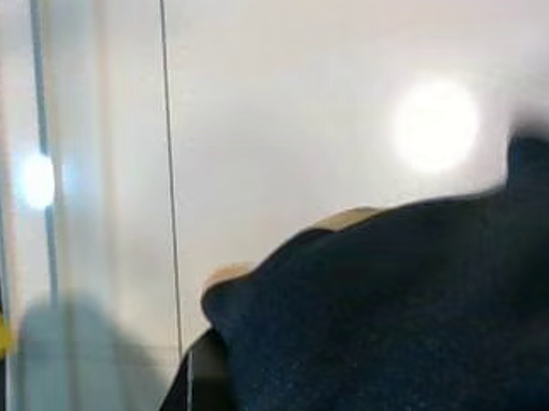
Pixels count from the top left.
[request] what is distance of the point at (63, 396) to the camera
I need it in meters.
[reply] It's 0.935m away.
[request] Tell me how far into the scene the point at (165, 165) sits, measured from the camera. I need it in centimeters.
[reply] Estimated at 87.2cm.
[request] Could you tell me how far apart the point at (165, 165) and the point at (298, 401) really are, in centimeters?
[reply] That's roughly 82.0cm.
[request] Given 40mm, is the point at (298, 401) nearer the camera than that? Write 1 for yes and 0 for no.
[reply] 0
